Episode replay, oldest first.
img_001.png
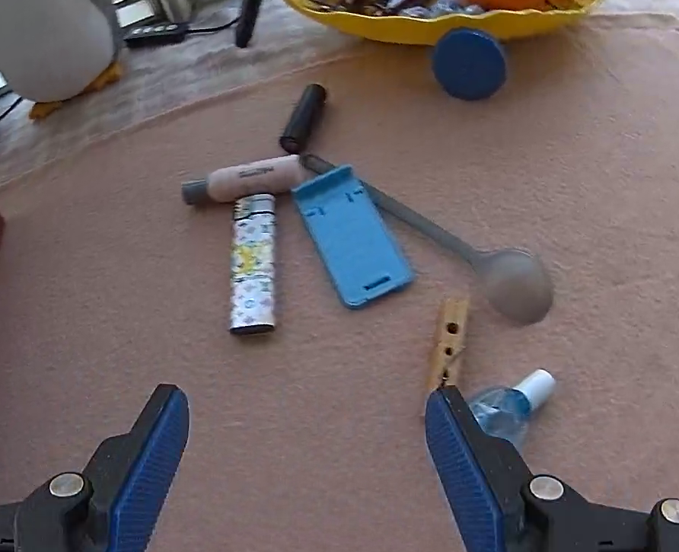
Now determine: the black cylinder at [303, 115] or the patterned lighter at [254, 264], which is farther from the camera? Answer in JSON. {"answer": "black cylinder"}
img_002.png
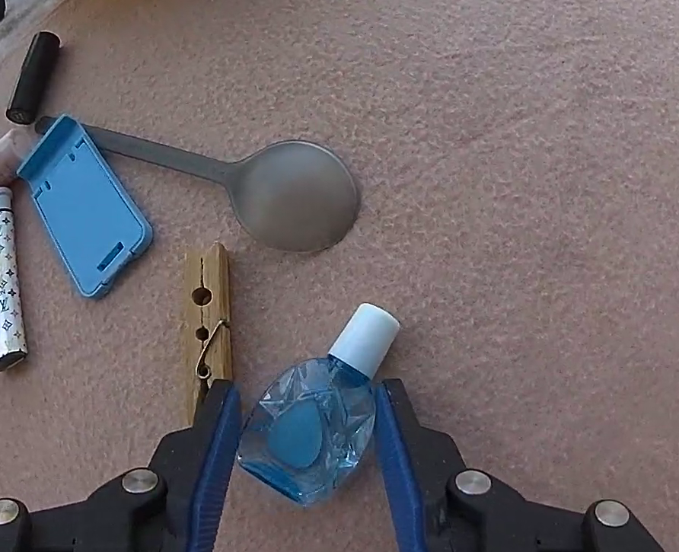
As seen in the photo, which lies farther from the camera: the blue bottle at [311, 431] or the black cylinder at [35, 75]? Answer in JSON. {"answer": "black cylinder"}
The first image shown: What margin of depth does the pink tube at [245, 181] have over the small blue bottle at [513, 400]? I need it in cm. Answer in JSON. {"answer_cm": 7.7}
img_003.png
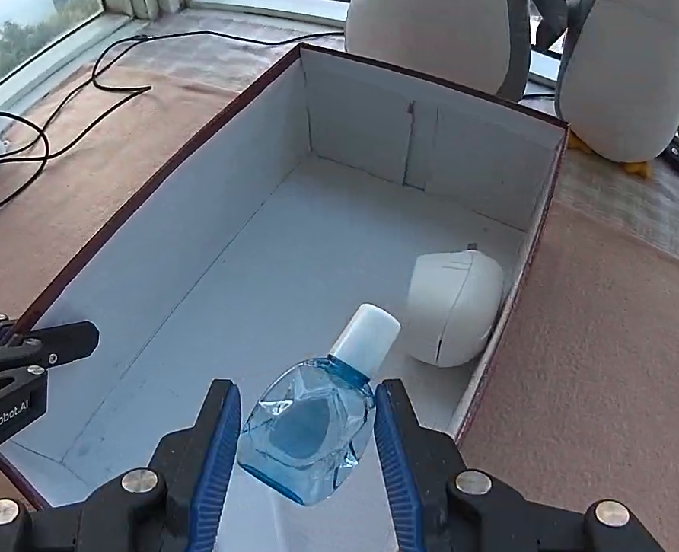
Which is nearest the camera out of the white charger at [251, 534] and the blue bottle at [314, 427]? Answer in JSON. {"answer": "blue bottle"}
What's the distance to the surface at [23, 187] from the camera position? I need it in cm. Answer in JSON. {"answer_cm": 37.0}
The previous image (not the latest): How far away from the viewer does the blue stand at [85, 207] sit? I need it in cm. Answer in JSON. {"answer_cm": 15.9}
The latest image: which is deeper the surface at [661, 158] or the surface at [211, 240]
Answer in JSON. {"answer": "surface at [661, 158]"}
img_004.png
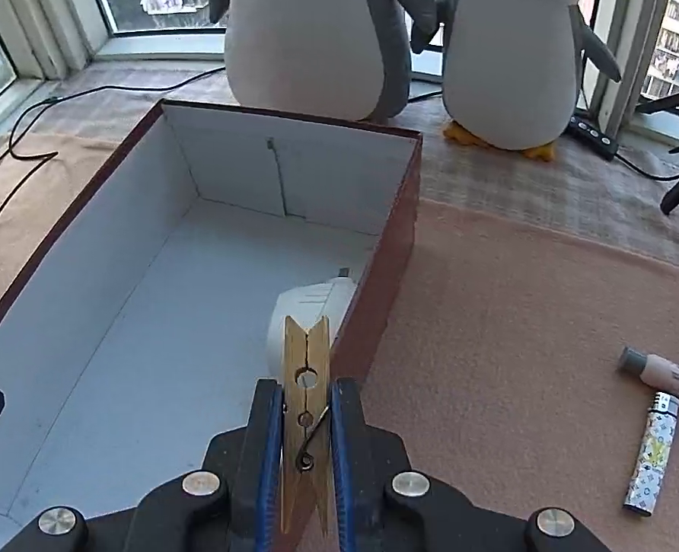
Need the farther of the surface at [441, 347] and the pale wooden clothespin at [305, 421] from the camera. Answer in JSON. {"answer": "surface at [441, 347]"}
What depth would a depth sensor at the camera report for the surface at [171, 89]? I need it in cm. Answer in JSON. {"answer_cm": 50.3}
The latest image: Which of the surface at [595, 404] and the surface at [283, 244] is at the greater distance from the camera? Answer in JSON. {"answer": "surface at [283, 244]"}
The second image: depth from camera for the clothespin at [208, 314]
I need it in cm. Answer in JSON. {"answer_cm": 13.5}
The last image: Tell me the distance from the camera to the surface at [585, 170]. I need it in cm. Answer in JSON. {"answer_cm": 38.4}
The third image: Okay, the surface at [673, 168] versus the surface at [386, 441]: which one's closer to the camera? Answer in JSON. {"answer": "surface at [386, 441]"}
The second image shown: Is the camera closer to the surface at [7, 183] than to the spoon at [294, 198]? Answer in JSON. {"answer": false}
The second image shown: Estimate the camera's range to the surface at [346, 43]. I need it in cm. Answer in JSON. {"answer_cm": 16.1}
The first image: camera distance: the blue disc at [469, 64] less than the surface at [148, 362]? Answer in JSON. {"answer": false}
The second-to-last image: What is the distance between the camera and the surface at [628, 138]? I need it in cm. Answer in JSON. {"answer_cm": 34.5}
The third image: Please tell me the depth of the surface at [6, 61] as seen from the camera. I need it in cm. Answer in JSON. {"answer_cm": 44.8}
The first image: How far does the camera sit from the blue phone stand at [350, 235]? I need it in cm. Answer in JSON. {"answer_cm": 24.3}
